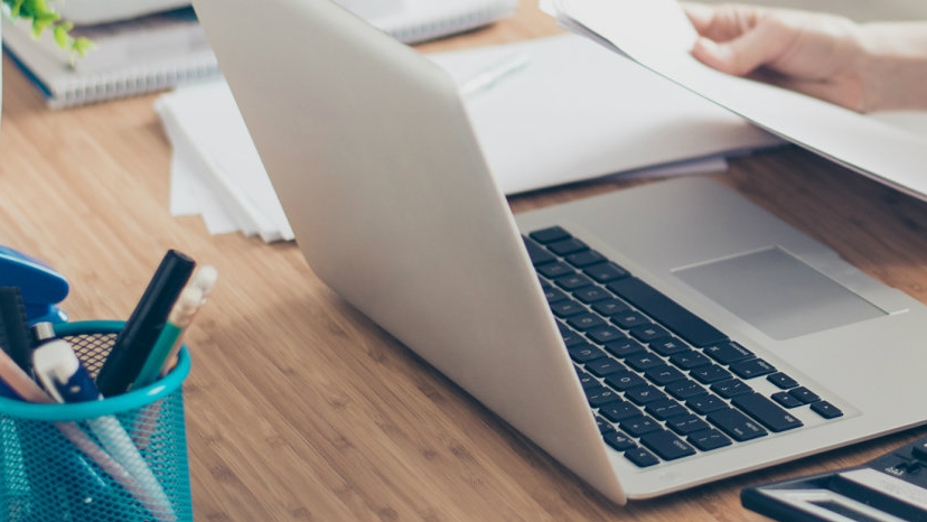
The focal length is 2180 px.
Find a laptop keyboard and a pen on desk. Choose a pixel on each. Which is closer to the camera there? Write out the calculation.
Laptop keyboard: pixel (659, 363), depth ~ 116.2 cm
Pen on desk: pixel (144, 324), depth ~ 97.9 cm
Depths: 97.9 < 116.2
Closer to the camera: pen on desk
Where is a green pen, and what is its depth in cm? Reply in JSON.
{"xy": [176, 325], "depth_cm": 96.2}
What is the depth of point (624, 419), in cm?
110.3
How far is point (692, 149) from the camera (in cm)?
147.9
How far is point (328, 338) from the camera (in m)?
1.239
